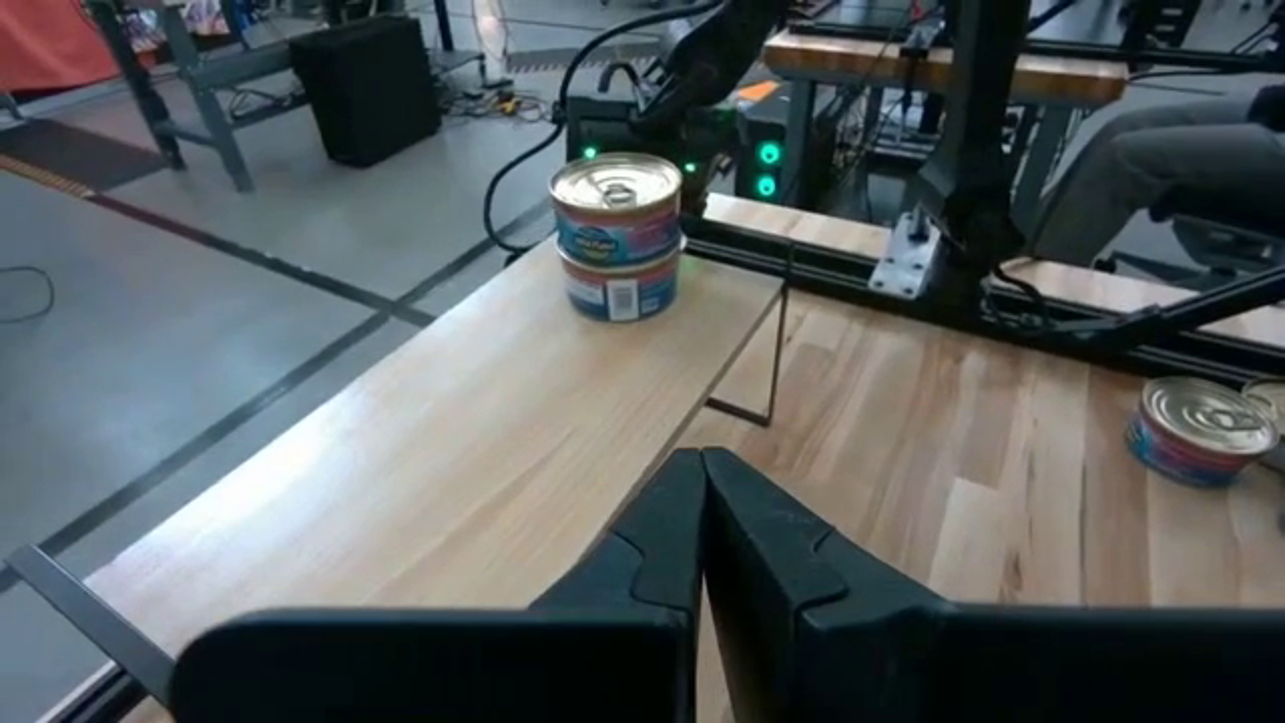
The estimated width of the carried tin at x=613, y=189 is 0.080 m.
